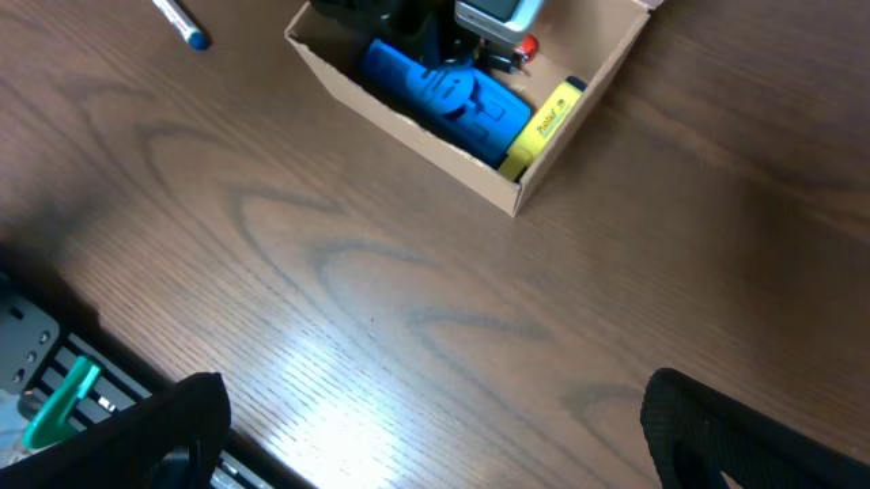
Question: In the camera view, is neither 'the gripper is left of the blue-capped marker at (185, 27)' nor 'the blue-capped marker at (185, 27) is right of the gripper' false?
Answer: No.

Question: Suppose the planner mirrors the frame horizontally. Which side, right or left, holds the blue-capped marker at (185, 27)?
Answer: Right.

